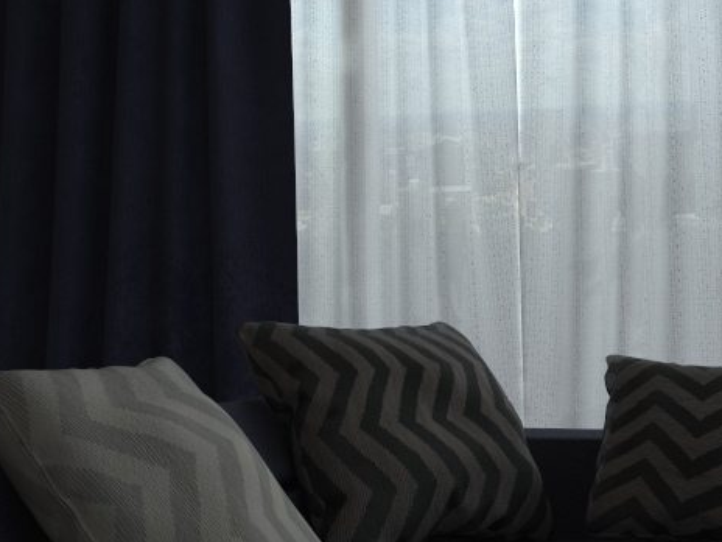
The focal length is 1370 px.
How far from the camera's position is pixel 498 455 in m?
2.64

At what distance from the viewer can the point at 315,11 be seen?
372 cm

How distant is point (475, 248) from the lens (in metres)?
3.59

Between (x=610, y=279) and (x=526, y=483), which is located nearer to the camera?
(x=526, y=483)

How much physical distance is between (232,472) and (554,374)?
1.88m

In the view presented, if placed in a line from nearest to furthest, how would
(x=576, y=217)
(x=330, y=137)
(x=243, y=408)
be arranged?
1. (x=243, y=408)
2. (x=576, y=217)
3. (x=330, y=137)

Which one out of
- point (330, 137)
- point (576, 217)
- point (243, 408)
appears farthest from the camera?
point (330, 137)

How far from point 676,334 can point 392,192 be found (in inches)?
32.8

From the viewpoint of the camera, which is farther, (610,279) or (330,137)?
(330,137)

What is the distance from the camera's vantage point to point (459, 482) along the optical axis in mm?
2551

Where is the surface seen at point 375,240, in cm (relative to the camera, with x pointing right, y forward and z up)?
(4, 366, 8)

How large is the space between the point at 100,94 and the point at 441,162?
1.03 m

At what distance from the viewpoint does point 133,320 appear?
3791 millimetres

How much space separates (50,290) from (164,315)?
344 mm

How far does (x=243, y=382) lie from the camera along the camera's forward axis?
3.68m

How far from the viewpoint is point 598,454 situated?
107 inches

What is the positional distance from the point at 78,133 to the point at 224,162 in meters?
0.45

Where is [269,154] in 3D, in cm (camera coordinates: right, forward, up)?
(-25, 370, 31)

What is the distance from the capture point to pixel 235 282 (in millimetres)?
3690

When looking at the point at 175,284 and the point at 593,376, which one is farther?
the point at 175,284

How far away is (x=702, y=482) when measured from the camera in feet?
8.36

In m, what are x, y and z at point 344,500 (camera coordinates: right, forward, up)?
(-0.03, 2.43, -0.40)

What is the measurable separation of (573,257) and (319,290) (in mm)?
703
